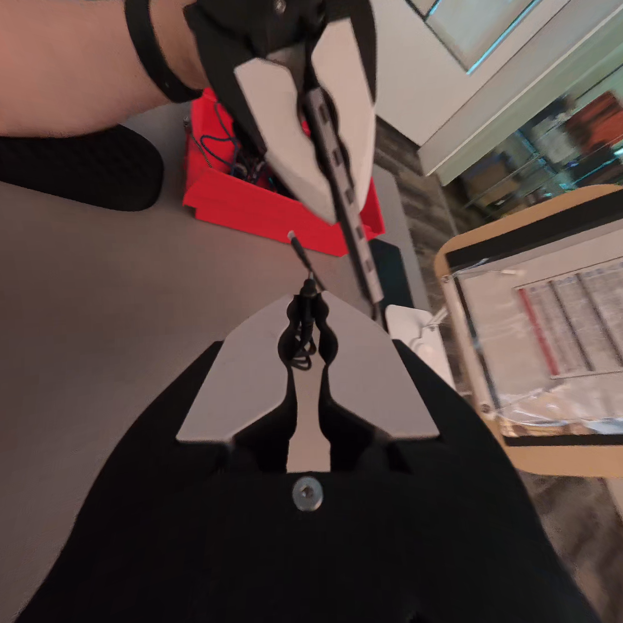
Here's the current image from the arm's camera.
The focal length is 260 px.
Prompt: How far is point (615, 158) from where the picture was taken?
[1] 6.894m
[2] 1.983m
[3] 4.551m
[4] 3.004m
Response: [4]

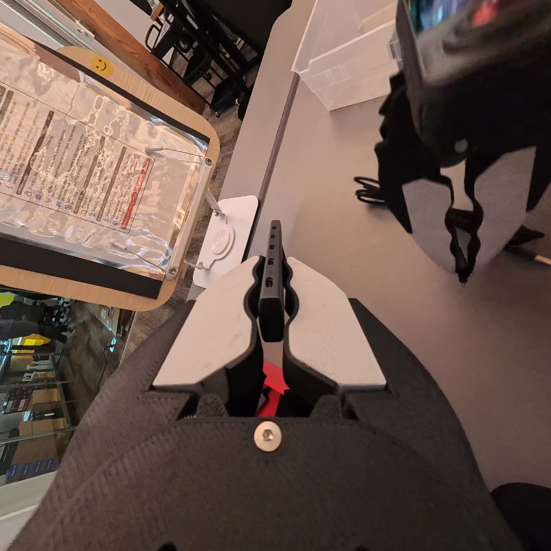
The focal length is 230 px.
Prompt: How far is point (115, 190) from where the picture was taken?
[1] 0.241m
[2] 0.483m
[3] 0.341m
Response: [3]

